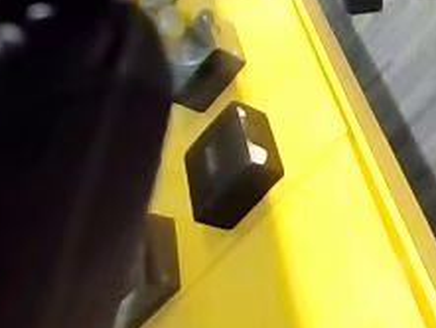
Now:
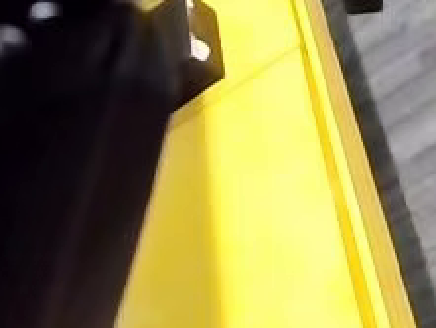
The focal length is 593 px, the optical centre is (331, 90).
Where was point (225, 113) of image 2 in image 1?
[292, 211]
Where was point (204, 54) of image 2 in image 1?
[262, 157]
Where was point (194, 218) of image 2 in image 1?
[279, 316]
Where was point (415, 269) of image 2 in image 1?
out of view
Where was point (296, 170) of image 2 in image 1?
[365, 254]
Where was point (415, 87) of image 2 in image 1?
out of view
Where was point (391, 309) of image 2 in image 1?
out of view
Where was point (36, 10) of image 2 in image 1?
on the gripper
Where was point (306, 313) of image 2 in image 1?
out of view
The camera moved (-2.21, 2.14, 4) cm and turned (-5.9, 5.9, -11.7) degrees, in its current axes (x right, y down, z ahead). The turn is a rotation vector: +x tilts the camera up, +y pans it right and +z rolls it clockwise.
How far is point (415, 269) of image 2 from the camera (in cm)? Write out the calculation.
In image 1: out of view, so can't triangulate
Estimated depth ≈ 68.4 cm
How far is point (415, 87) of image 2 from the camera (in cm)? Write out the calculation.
In image 1: out of view, so can't triangulate
Estimated depth ≈ 77.8 cm
